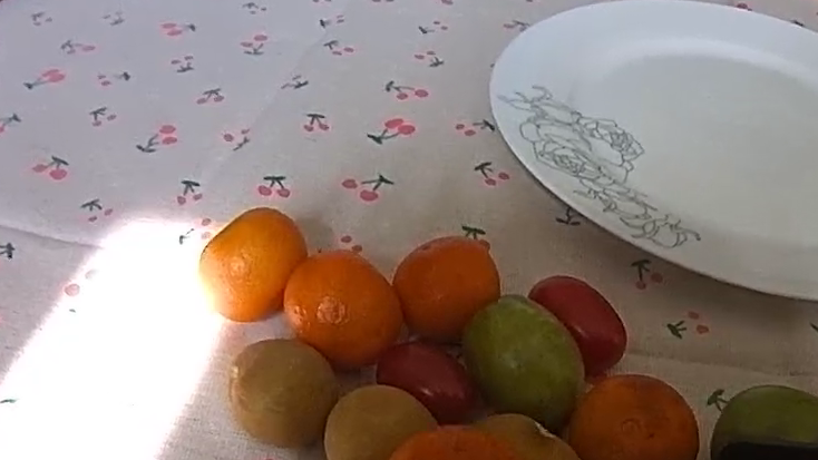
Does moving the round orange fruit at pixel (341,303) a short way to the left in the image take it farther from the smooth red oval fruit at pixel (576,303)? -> yes
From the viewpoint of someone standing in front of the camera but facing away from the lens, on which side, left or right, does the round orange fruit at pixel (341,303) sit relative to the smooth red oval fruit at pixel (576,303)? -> left
